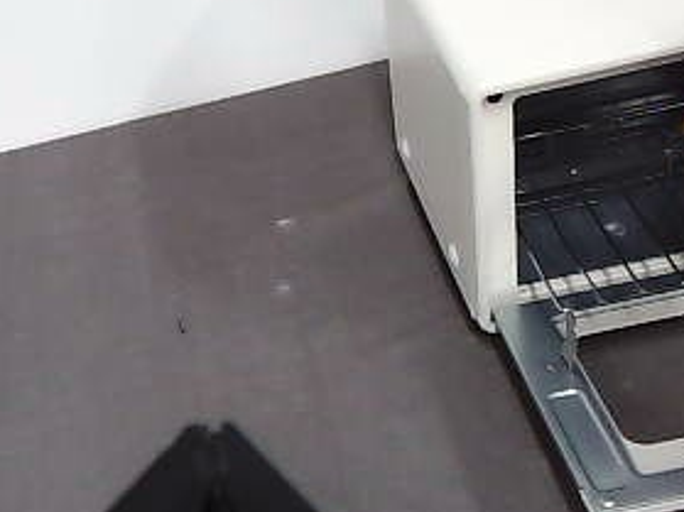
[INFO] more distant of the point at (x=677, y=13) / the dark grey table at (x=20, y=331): the dark grey table at (x=20, y=331)
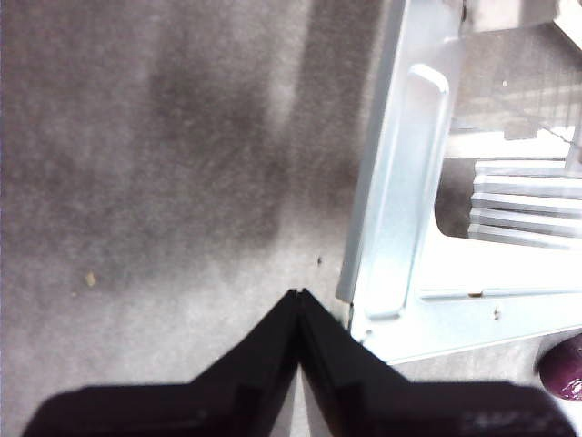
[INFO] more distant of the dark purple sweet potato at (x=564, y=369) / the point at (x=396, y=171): the dark purple sweet potato at (x=564, y=369)
